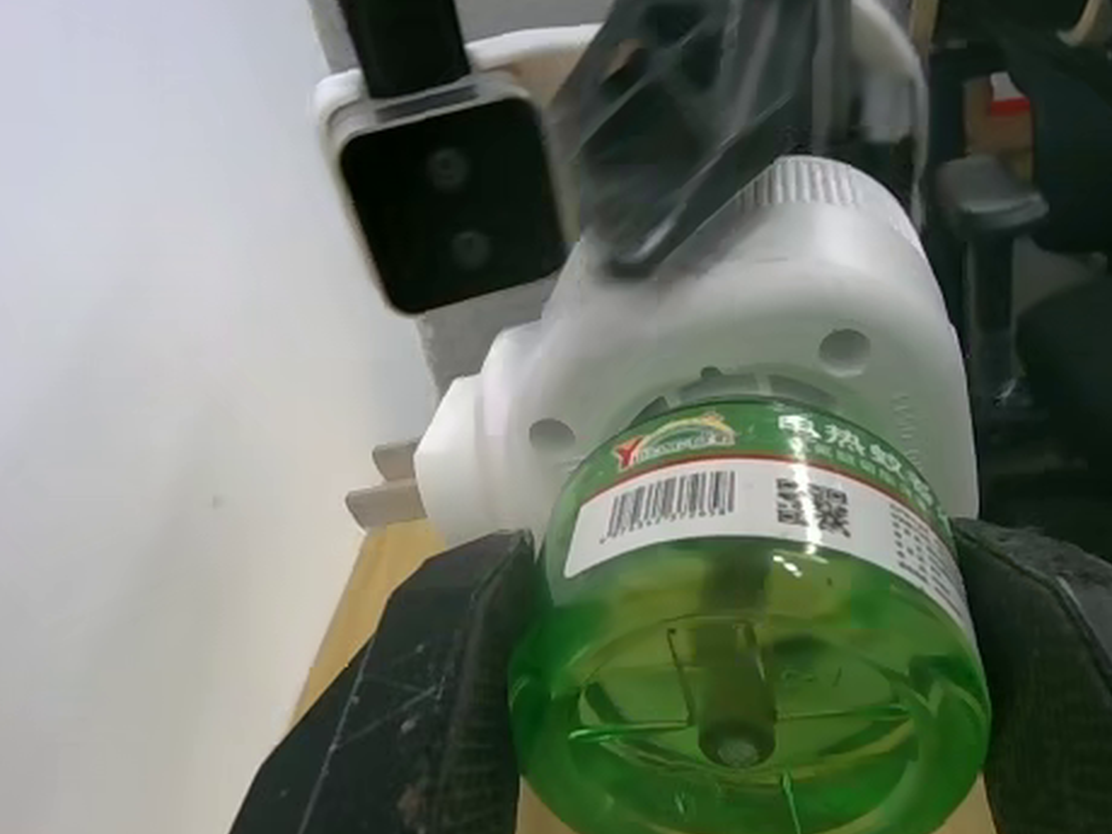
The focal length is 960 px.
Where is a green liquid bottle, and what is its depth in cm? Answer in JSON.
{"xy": [750, 702], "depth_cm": 8.0}
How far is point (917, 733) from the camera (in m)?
0.08
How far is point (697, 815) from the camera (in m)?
0.09
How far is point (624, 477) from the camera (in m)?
0.09
